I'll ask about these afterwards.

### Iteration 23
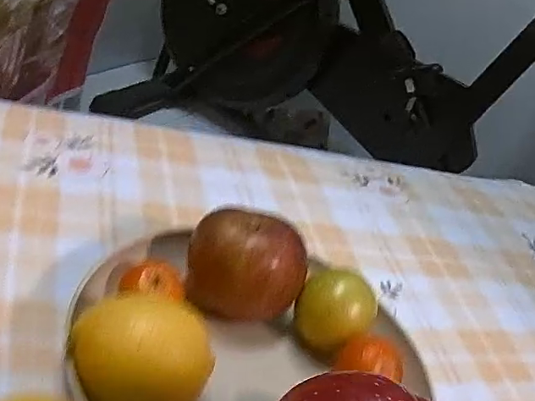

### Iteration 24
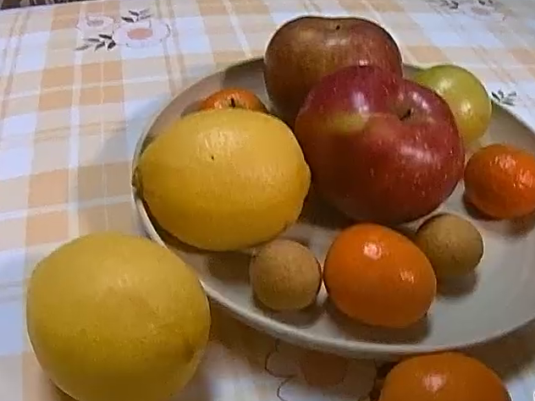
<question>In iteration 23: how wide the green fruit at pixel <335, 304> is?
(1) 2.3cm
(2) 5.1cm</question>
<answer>2</answer>
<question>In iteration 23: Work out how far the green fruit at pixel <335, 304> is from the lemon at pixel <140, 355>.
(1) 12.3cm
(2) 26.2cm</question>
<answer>1</answer>
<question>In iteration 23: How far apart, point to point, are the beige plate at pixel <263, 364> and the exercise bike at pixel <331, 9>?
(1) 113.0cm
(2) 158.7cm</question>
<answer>1</answer>
